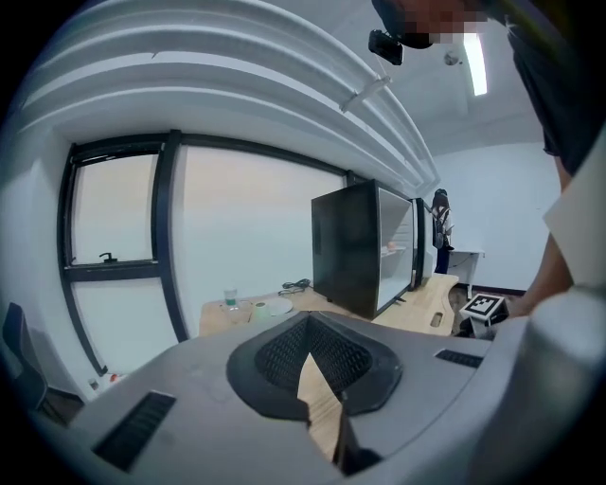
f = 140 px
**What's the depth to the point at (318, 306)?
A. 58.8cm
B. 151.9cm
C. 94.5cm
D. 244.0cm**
A

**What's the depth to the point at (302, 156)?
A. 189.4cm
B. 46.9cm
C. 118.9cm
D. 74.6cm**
C

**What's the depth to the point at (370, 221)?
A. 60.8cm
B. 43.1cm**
B

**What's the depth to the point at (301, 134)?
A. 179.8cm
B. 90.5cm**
B

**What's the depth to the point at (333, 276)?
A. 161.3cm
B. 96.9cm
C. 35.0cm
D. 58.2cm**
D

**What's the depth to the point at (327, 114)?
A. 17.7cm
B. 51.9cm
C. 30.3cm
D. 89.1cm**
D

